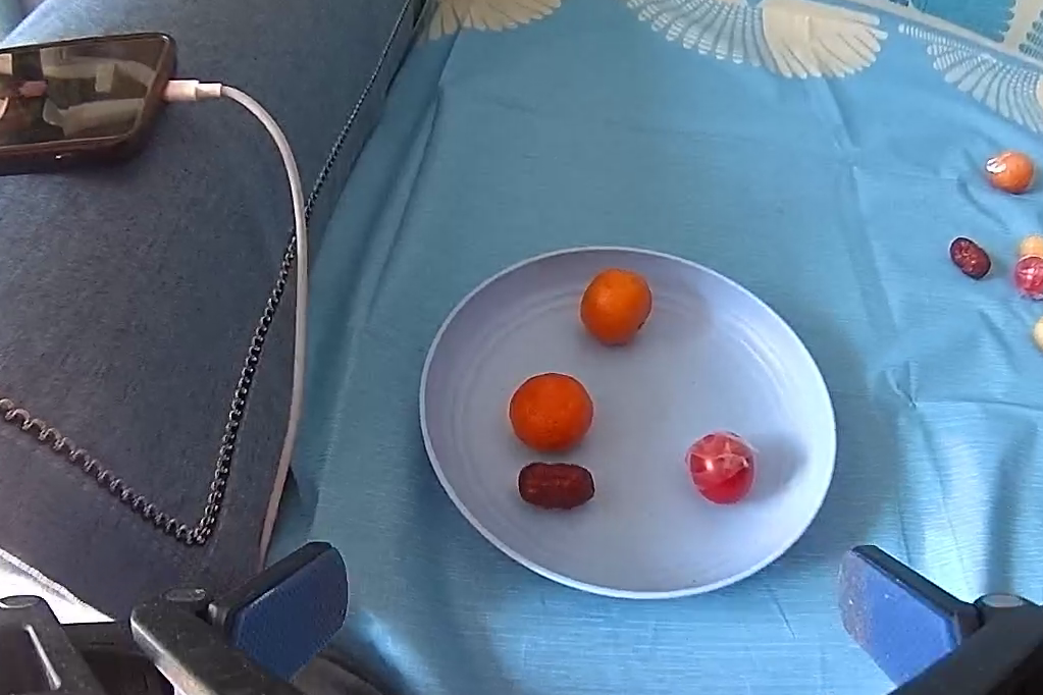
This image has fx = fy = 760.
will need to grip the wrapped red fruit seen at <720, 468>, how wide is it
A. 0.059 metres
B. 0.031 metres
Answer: B
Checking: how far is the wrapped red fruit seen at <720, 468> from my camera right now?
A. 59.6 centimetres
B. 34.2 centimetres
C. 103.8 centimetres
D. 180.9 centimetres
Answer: B
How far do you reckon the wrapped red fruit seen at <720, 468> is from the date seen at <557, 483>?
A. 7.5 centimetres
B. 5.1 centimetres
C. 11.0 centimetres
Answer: A
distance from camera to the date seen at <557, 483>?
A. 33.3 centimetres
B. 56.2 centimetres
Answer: A
